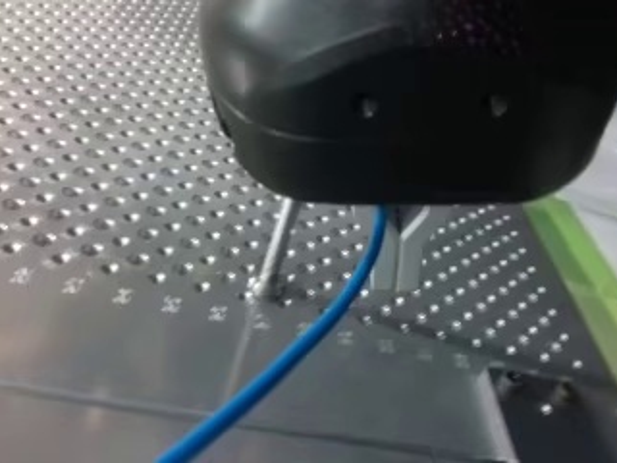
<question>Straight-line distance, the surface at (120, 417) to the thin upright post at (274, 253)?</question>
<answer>9.6 cm.</answer>
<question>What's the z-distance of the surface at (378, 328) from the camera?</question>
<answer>28.4 cm.</answer>
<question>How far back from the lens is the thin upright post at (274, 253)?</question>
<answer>27.0 cm.</answer>
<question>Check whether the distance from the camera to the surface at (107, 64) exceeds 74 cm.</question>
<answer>Nope.</answer>
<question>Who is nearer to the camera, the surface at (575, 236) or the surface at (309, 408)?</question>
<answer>The surface at (309, 408).</answer>
